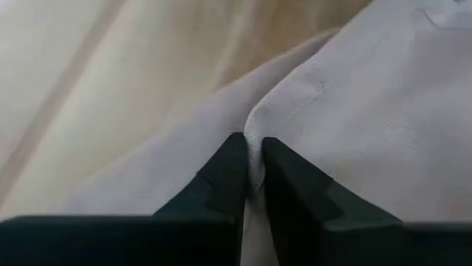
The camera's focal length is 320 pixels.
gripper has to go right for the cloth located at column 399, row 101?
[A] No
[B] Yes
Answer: [B]
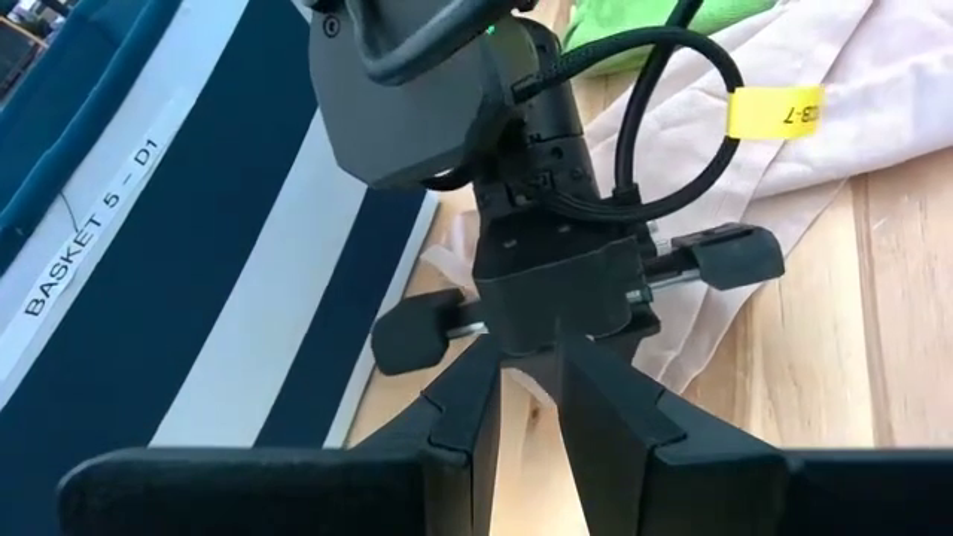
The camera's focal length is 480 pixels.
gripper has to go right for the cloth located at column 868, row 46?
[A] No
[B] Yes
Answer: [B]
